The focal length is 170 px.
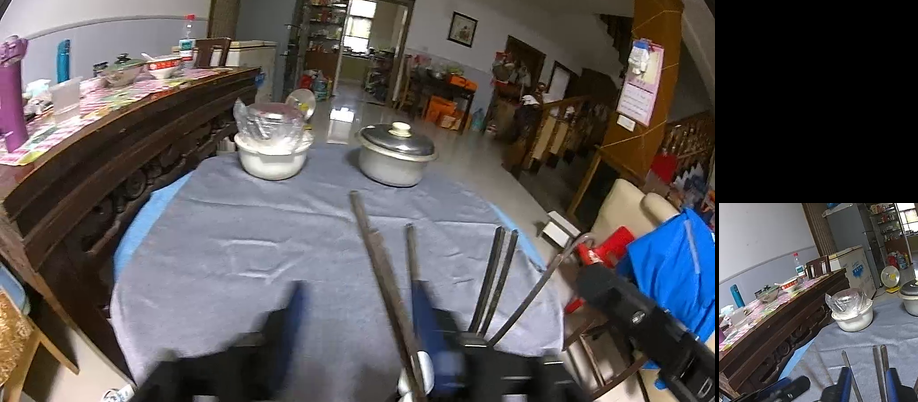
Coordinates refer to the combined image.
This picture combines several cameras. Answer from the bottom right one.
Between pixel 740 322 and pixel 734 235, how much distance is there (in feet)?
4.486

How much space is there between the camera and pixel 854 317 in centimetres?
64.9

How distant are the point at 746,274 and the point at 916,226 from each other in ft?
14.638

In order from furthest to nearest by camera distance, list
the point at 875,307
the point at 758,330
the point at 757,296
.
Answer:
1. the point at 757,296
2. the point at 875,307
3. the point at 758,330

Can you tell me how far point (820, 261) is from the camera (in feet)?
5.616

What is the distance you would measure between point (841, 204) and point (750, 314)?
8.950 ft

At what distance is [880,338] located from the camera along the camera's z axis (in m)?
0.577

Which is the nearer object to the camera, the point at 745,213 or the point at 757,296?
the point at 757,296

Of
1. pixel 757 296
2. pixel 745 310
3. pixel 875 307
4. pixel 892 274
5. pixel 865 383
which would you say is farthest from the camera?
pixel 892 274

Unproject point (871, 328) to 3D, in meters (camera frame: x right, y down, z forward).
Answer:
(0.210, 0.105, 0.669)

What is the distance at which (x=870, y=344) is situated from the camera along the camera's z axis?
567mm

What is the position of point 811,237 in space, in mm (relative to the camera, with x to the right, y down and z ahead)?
(-160, -1070, 2726)

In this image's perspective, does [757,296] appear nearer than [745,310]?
No

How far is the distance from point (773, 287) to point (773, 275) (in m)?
0.990

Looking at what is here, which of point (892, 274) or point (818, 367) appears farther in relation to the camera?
point (892, 274)

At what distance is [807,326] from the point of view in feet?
2.729

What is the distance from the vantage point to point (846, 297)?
677mm

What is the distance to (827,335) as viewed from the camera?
30.36 inches

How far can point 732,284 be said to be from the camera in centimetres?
156.1

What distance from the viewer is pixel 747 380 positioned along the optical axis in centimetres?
52.7

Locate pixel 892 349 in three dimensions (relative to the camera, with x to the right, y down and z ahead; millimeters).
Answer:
(228, 147, 488)

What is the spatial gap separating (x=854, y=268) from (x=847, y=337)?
5.784 feet

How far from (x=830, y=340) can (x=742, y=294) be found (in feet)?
4.155
